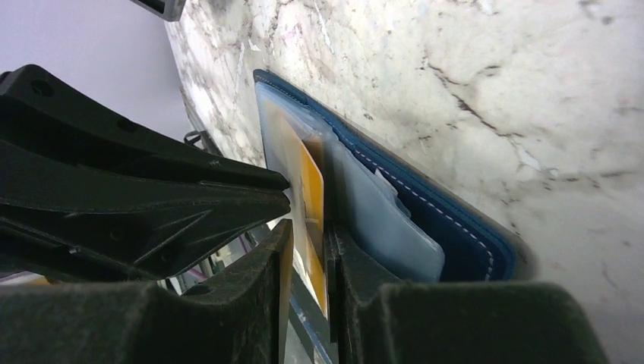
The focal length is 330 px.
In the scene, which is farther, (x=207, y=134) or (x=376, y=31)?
(x=207, y=134)

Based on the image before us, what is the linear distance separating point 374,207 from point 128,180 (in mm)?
103

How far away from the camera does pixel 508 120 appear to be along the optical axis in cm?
6.5

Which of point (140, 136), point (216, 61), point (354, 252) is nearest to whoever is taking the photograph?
point (354, 252)

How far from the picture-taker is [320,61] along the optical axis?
0.12 metres

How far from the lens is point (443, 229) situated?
85 millimetres

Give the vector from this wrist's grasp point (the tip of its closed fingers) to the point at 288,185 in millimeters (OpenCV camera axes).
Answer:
(-12, -18, 22)

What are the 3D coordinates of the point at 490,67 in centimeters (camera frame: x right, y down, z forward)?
(3.3, -2.3, 6.5)

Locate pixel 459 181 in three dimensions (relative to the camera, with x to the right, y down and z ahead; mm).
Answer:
(34, -1, 82)

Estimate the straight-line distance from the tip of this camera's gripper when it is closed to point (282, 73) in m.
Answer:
0.08

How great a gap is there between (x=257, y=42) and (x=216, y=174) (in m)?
0.08

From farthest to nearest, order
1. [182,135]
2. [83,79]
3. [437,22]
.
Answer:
[182,135]
[83,79]
[437,22]

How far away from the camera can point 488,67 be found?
0.07 m

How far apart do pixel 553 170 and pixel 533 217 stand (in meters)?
0.01

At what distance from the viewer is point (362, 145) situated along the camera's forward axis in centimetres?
11.1

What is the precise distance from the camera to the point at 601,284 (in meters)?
0.06

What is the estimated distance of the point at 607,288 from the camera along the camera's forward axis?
0.06 meters

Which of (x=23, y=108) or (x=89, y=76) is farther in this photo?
(x=89, y=76)

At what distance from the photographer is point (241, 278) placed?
81 mm

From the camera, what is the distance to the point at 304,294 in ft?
0.92

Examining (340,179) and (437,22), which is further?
(340,179)

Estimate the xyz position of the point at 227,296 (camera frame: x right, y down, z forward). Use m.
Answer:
(-0.020, 0.023, 0.066)

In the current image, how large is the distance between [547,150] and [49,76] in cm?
17.9

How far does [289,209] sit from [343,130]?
0.06m

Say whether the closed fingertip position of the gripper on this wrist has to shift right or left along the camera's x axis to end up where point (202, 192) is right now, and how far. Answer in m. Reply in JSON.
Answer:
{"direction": "left", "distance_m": 0.048}

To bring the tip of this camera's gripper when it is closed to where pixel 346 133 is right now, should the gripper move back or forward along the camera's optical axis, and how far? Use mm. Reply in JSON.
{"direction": "back", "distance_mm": 32}

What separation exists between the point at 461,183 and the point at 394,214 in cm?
2.3
